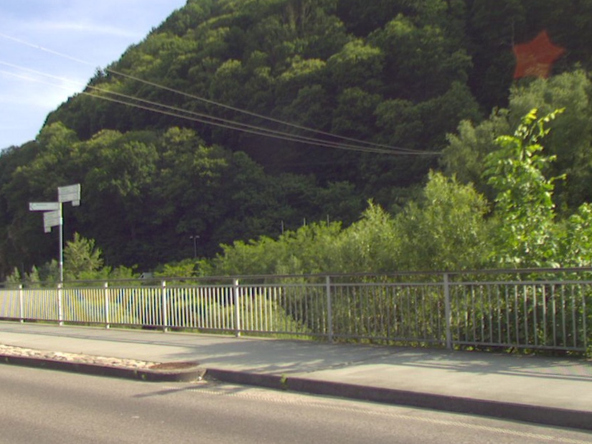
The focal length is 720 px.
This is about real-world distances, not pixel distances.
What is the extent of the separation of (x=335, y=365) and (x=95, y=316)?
10080 mm

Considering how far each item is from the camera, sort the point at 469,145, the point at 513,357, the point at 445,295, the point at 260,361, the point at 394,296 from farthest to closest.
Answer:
the point at 469,145, the point at 394,296, the point at 445,295, the point at 260,361, the point at 513,357

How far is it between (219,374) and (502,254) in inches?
183

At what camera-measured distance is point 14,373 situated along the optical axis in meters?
10.5

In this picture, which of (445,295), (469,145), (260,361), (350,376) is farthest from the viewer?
(469,145)

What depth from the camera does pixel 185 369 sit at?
1006 centimetres

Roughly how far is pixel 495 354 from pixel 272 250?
171 feet

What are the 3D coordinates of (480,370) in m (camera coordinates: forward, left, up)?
(8.56, -2.12, -1.69)

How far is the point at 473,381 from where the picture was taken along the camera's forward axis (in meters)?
7.95

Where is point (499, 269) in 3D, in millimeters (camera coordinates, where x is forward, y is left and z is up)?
(11416, -3086, -728)

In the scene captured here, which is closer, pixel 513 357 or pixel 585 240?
pixel 513 357

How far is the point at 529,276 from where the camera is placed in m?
10.3

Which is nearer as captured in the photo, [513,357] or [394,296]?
[513,357]

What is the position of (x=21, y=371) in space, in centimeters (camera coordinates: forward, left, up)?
(1079, 433, -230)

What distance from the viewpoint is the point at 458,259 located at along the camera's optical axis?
36.0ft

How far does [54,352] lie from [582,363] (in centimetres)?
836

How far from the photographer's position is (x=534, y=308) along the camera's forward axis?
10.6m

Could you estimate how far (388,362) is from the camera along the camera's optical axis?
9.56 meters

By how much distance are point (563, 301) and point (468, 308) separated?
1499 millimetres

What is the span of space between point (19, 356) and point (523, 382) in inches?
344

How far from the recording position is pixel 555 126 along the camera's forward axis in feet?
232

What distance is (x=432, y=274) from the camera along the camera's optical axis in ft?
38.6

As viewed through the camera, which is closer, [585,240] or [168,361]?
[168,361]
